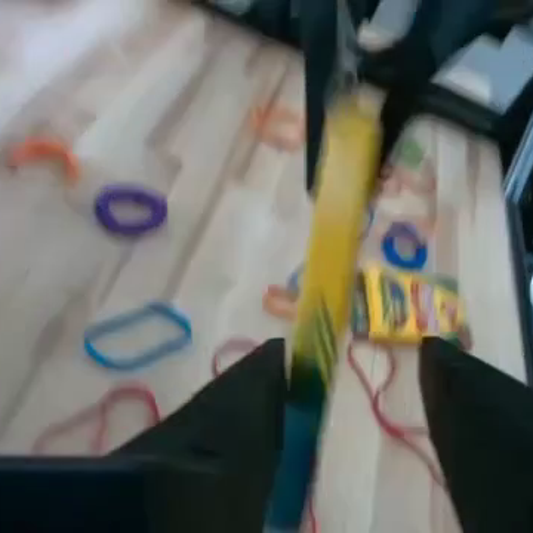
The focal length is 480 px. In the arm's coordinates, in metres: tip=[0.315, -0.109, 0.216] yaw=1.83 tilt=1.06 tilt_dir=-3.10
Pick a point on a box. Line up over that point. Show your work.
Box: at (332, 222)
Spot straight below the gripper: (190, 531)
Error right in the picture ≈ -0.011 m, after correcting for the viewing angle (in raw pixels, the point is right of the landing spot)
Error up in the picture ≈ 0.026 m
Picture right, in the arm's axes = (cos(yaw), sin(yaw)) = (cos(1.83), sin(1.83)) = (-0.256, 0.967)
Picture up, in the arm's axes = (-sin(yaw), cos(yaw)) = (-0.967, -0.256)
Move = error right × picture right + error up × picture up = -0.011 × (-0.256, 0.967) + 0.026 × (-0.967, -0.256) = (-0.022, -0.017) m
Target = tip + move = (0.315, -0.109) + (-0.022, -0.017) = (0.293, -0.126) m
Length of the move = √((-0.022)² + (-0.017)²) = 0.028 m
Lined up already (within 0.02 m)? 0.028 ≥ 0.02, so no
